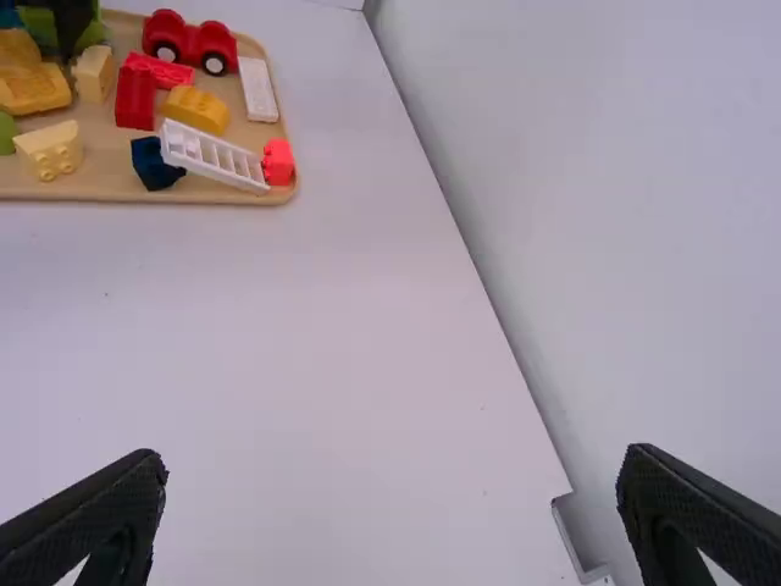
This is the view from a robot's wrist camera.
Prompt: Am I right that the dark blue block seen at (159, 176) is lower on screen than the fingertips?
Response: No

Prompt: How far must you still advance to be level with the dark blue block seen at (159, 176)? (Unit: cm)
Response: 34.1 cm

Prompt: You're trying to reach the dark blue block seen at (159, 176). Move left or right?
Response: Left

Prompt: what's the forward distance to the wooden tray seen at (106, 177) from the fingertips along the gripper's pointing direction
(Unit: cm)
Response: 34.6 cm

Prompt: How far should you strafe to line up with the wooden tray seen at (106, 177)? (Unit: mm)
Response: Left: 250 mm

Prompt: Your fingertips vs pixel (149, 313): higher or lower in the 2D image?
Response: Lower

